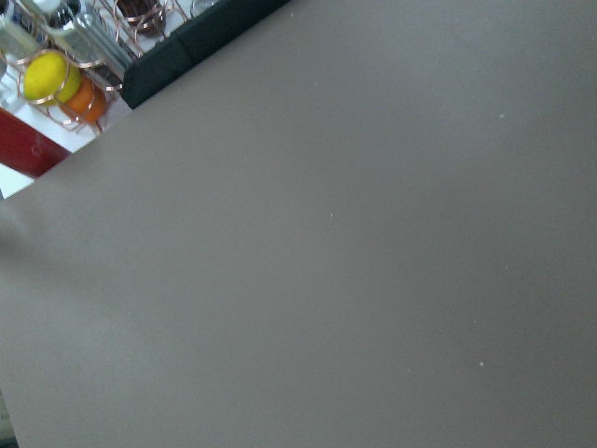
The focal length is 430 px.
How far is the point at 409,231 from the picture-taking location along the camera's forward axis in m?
0.45

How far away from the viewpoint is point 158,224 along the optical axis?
51.5cm

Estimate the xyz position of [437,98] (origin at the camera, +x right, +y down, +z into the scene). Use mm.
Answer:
(156, -144, 488)

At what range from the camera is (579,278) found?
411mm

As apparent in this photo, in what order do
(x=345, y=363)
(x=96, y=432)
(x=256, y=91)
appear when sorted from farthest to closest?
(x=256, y=91) → (x=96, y=432) → (x=345, y=363)

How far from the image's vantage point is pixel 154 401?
0.46m

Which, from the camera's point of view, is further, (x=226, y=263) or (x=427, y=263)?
(x=226, y=263)

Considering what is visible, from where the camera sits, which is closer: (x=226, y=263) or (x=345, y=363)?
(x=345, y=363)

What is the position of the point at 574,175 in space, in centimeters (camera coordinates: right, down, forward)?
(27.8, -5.1, 43.7)

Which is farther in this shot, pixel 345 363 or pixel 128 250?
pixel 128 250

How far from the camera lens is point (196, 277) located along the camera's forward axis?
488 mm

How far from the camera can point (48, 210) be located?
21.70 inches

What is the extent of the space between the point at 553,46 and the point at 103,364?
612mm

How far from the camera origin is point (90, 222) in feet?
1.75

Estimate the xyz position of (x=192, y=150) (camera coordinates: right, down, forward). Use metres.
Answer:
(-0.130, -0.093, 0.532)

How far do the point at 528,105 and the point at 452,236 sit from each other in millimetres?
167

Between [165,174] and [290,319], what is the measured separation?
9.30 inches

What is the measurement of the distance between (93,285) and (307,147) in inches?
11.77

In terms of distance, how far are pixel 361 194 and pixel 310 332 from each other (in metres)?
0.16

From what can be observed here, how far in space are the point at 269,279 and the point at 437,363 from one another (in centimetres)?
18.9

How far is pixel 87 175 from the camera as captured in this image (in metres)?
0.55

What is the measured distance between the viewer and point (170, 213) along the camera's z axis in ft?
1.69

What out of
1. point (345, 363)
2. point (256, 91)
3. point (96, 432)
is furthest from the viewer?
point (256, 91)
